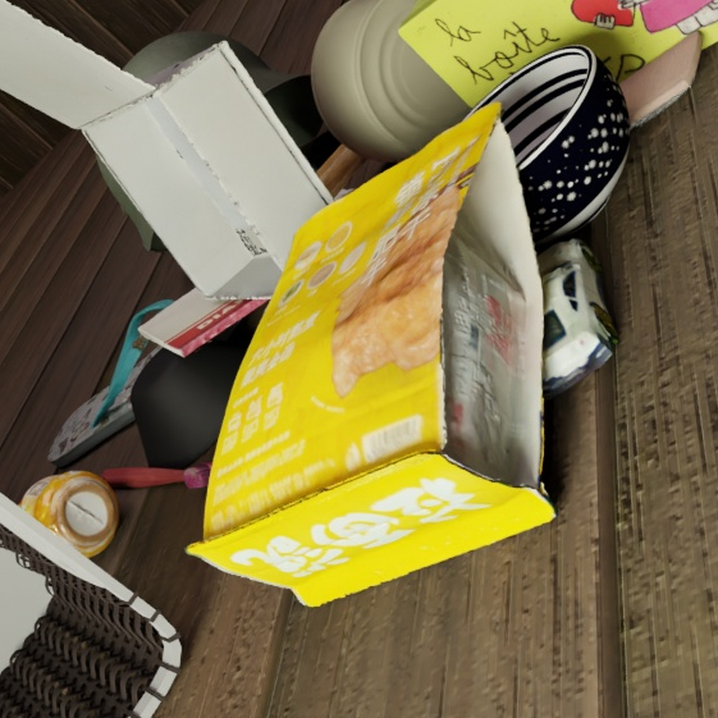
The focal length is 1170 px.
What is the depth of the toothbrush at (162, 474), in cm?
84.0
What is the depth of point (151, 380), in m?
0.985
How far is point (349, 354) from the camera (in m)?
0.531
